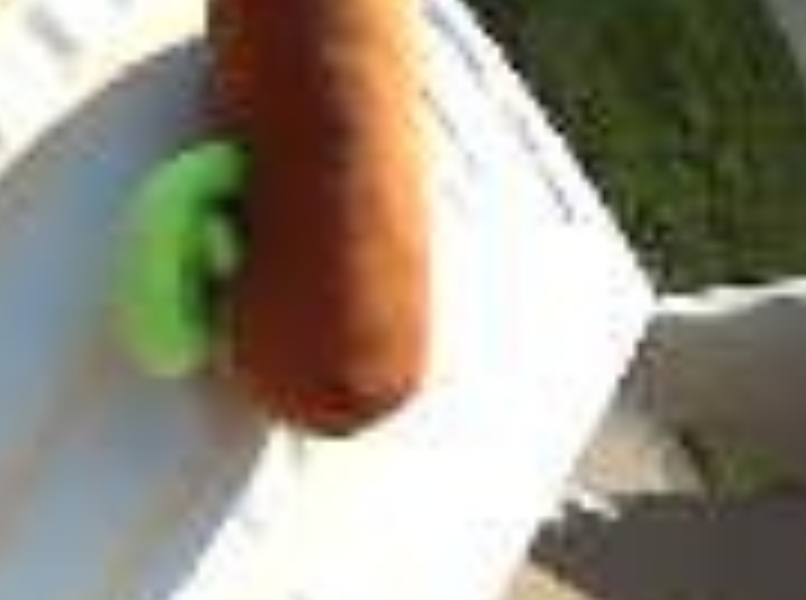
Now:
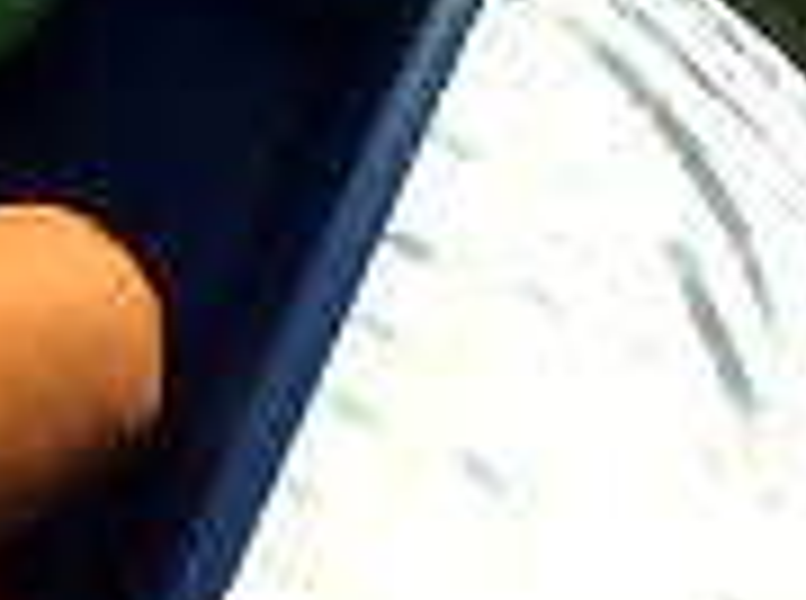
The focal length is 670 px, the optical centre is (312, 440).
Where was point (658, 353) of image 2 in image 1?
hidden
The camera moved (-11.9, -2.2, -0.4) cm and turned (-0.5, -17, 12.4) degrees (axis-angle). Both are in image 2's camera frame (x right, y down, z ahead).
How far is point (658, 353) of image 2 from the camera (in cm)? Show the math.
Match in image 1: hidden, so can't triangulate
Estimated depth ≈ 29.7 cm
